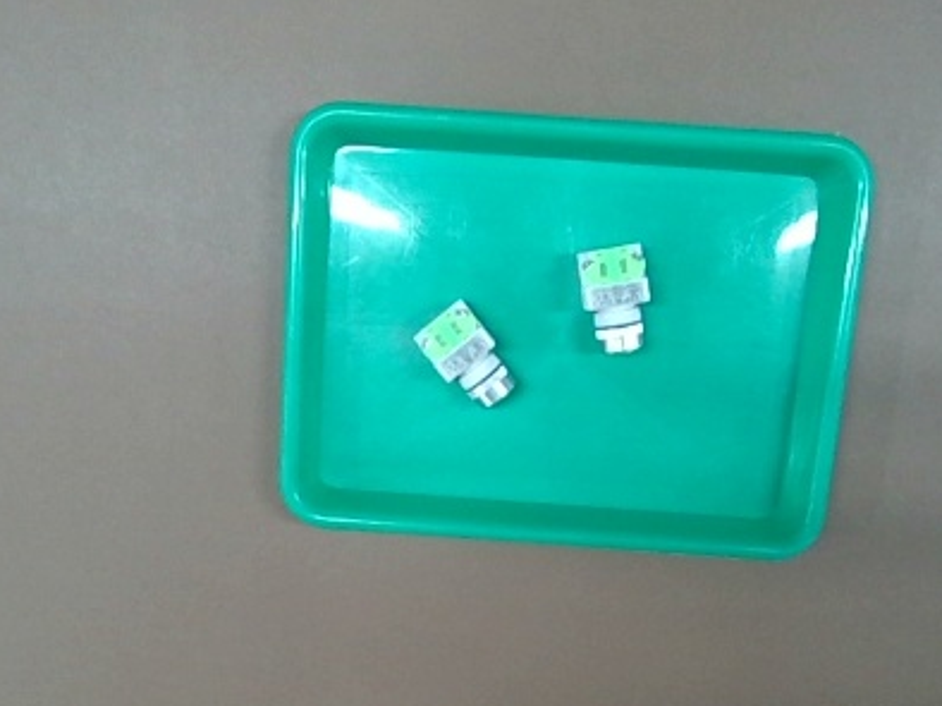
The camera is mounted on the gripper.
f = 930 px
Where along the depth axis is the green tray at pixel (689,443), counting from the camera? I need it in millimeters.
Maybe 589 millimeters.
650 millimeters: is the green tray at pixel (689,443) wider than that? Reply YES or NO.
NO.
